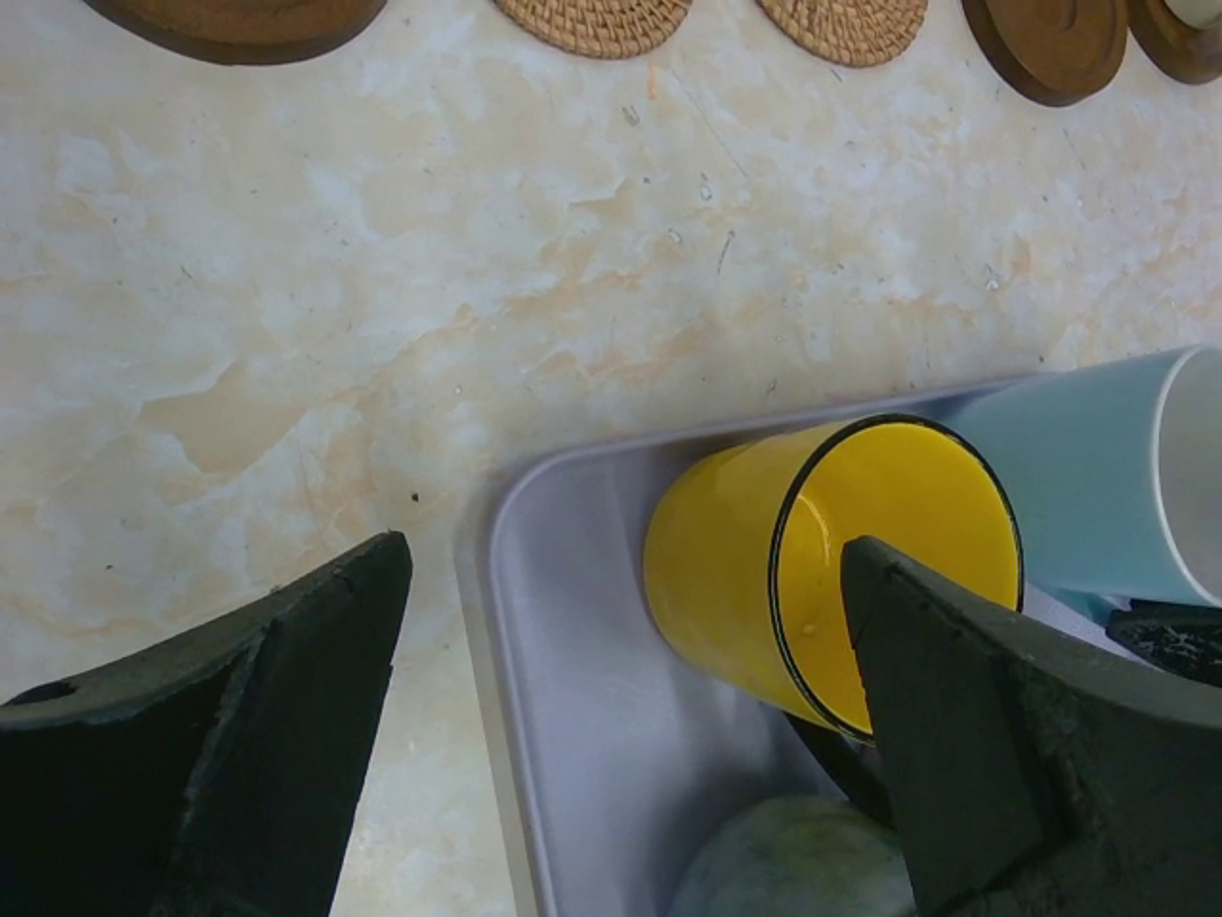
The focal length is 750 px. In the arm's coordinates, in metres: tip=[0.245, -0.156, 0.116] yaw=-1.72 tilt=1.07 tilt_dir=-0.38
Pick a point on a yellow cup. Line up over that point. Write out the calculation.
Yellow cup: pixel (749, 533)
Where the gripper would land: (508, 563)
Error right in the image ~ 0.045 m
Error up in the image ~ 0.007 m
Image right, in the arm's axes = (cos(yaw), sin(yaw)) = (cos(-1.72), sin(-1.72)) = (-0.149, -0.989)
Image up, in the arm's axes = (-sin(yaw), cos(yaw)) = (0.989, -0.149)
Move = error right * image right + error up * image up = 0.045 * (-0.149, -0.989) + 0.007 * (0.989, -0.149) = (0.000, -0.046) m
Target = tip + move = (0.245, -0.156) + (0.000, -0.046) = (0.245, -0.202) m
Distance to move = sqrt(0.000**2 + (-0.046)**2) = 0.046 m
Lined up already (within 0.02 m)? 0.046 >= 0.02, so no
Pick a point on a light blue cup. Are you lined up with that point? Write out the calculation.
Light blue cup: pixel (1104, 453)
Where the gripper would land: (508, 563)
Error right in the image ~ 0.167 m
Error up in the image ~ 0.033 m
Image right, in the arm's axes = (cos(yaw), sin(yaw)) = (cos(-1.72), sin(-1.72)) = (-0.149, -0.989)
Image up, in the arm's axes = (-sin(yaw), cos(yaw)) = (0.989, -0.149)
Move = error right * image right + error up * image up = 0.167 * (-0.149, -0.989) + 0.033 * (0.989, -0.149) = (0.008, -0.170) m
Target = tip + move = (0.245, -0.156) + (0.008, -0.170) = (0.253, -0.326) m
Distance to move = sqrt(0.008**2 + (-0.170)**2) = 0.170 m
Lined up (within 0.02 m)? 0.170 >= 0.02, so no
